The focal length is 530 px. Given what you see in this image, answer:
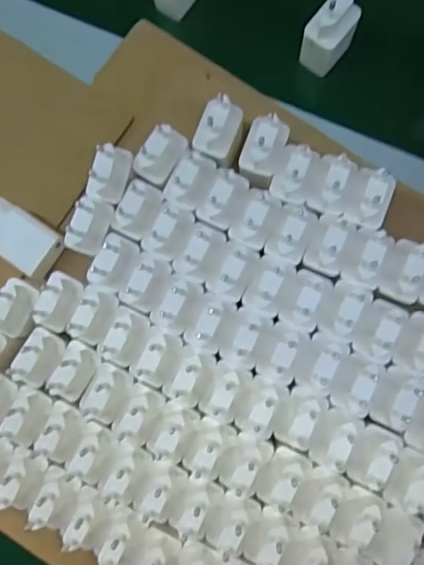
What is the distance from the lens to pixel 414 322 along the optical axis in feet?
1.177

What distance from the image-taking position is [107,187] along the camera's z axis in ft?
1.232

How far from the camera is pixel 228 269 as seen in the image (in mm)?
354

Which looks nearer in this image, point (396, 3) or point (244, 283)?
point (244, 283)

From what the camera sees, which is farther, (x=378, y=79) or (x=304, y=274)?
(x=378, y=79)

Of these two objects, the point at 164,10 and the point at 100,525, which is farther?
the point at 164,10

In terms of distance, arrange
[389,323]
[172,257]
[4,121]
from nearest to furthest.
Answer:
[389,323] → [172,257] → [4,121]

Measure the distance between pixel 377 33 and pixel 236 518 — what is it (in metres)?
0.409

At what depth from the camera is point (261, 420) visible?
343 mm

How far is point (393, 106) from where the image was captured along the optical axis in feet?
1.536

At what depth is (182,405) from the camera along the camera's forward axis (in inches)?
14.39

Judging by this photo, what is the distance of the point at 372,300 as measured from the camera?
0.363 metres

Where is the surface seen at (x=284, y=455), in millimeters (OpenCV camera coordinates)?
(49, 117, 358)

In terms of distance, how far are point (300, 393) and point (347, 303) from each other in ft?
0.230

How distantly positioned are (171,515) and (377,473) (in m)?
0.141

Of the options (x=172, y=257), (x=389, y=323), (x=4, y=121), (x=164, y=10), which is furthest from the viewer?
(x=4, y=121)

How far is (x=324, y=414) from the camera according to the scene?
0.359 meters

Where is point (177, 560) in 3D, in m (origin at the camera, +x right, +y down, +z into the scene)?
(-0.024, 0.189, 0.359)

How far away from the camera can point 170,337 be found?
1.205ft

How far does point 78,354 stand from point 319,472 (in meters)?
0.181

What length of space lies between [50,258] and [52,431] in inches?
5.16

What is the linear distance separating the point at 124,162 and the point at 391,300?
0.211 metres

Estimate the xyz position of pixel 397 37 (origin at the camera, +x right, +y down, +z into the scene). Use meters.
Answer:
(0.159, -0.210, 0.457)
